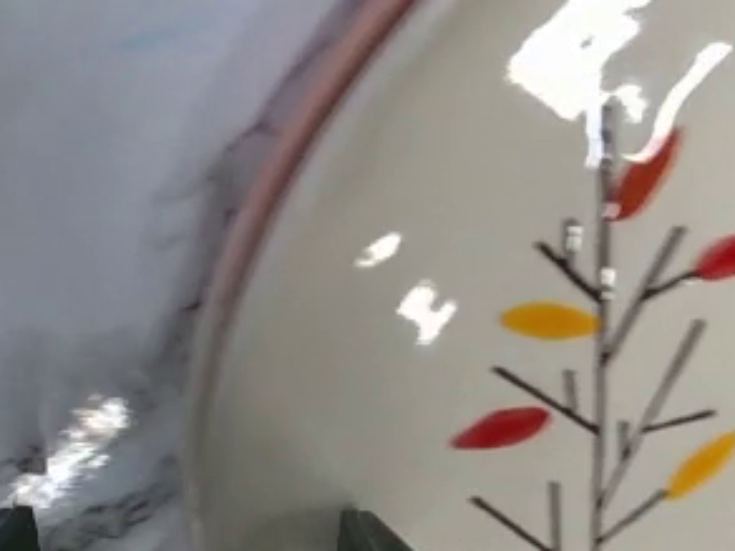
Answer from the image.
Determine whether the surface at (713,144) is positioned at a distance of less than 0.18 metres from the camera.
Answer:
yes
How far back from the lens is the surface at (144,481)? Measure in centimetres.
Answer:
about 15.6 centimetres
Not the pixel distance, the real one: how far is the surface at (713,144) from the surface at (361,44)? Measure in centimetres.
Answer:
about 4.9 centimetres
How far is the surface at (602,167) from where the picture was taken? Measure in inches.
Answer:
about 5.4 inches
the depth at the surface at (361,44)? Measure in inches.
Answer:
about 5.2 inches
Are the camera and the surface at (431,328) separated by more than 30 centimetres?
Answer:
no
